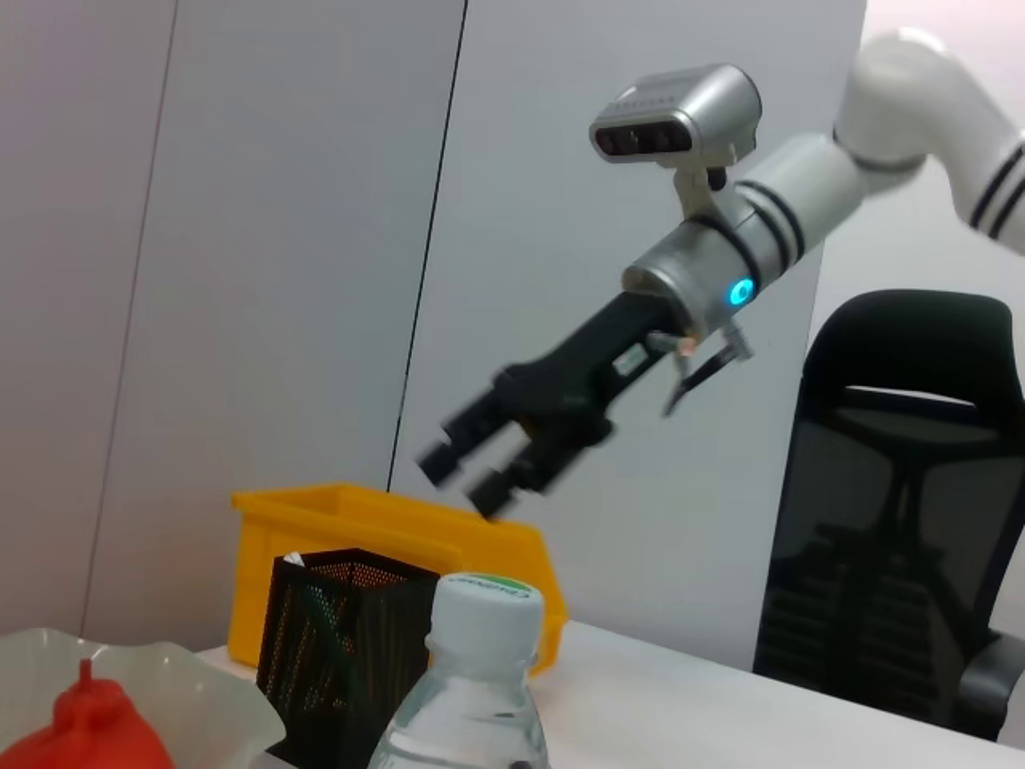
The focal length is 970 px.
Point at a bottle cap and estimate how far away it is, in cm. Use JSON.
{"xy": [486, 617], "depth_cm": 26.9}
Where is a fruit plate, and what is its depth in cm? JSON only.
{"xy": [215, 721], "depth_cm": 49.4}
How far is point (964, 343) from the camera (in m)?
1.666
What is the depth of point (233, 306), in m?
0.760
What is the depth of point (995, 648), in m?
1.348
